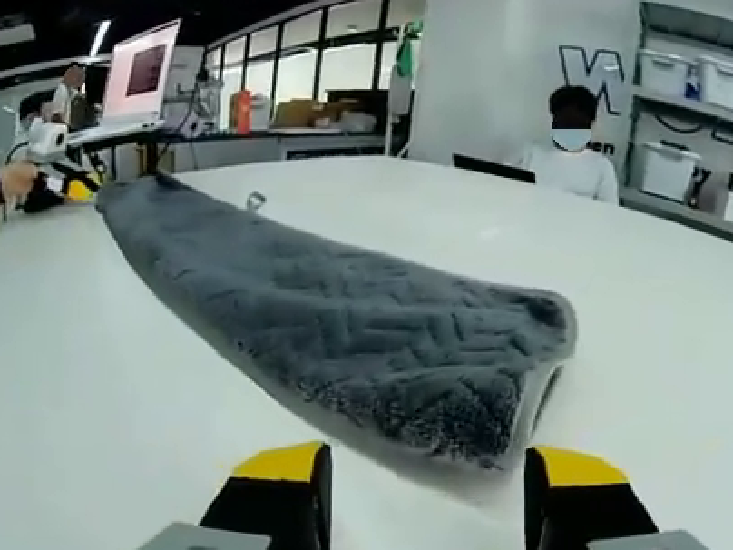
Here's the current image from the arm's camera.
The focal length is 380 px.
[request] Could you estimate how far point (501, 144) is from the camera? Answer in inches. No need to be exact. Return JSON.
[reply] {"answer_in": 97}
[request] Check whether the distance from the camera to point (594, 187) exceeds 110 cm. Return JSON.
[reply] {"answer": true}
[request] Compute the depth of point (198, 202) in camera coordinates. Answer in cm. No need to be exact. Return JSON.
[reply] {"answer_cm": 48}
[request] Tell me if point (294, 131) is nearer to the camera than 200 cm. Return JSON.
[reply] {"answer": false}
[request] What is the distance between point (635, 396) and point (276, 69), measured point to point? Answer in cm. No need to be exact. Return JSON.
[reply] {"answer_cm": 578}
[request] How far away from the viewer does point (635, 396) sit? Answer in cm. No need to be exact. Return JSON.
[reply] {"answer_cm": 18}
